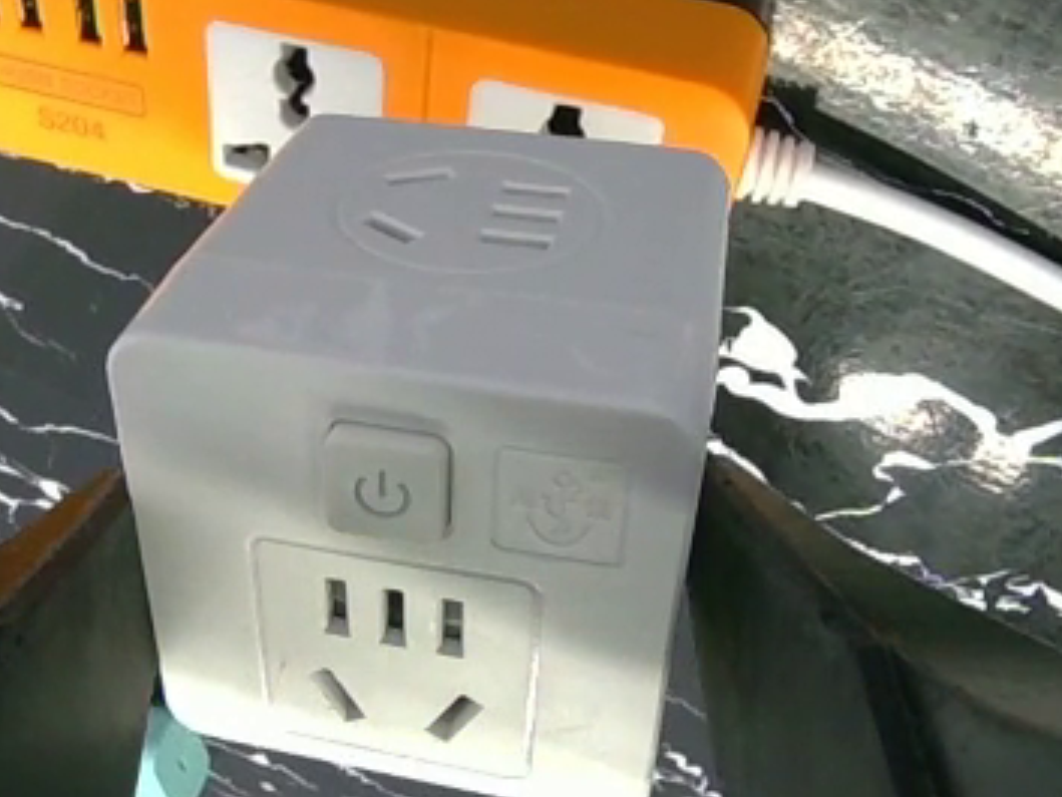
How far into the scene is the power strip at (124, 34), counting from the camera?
21.6 cm
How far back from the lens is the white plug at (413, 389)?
10.8 cm
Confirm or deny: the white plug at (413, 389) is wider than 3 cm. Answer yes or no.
Yes
